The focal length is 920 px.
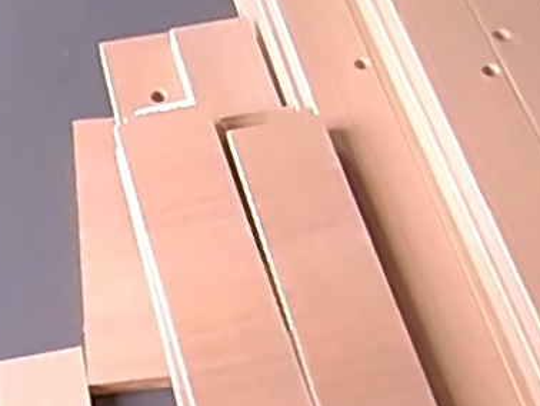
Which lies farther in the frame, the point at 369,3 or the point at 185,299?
the point at 369,3

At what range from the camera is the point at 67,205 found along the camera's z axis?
0.702m

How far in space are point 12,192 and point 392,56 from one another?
303 millimetres

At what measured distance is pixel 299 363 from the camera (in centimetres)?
47.4

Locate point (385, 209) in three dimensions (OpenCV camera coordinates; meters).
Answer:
(0.070, 0.004, 0.569)

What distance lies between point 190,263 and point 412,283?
131mm

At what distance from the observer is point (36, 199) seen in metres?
0.703

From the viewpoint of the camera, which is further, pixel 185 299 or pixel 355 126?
pixel 355 126

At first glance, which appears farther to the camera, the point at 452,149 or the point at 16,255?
the point at 16,255

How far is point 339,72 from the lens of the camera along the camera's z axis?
0.624 m

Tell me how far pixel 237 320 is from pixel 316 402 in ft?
0.202

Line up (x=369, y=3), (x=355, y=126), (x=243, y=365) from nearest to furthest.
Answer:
(x=243, y=365)
(x=355, y=126)
(x=369, y=3)

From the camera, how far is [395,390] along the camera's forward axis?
1.548ft

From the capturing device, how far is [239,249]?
1.688 feet

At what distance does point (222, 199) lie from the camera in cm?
53.5

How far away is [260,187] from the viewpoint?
543 mm

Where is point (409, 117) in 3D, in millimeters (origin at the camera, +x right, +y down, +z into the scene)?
(91, -55, 614)

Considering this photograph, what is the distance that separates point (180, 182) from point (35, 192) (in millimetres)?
204

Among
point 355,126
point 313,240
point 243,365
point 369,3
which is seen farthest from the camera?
point 369,3

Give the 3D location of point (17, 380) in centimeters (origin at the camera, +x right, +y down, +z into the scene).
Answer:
(-16.6, 11.7, 59.8)

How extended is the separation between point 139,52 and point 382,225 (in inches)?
9.49

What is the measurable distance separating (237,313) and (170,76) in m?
0.242

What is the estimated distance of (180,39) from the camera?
68.4cm
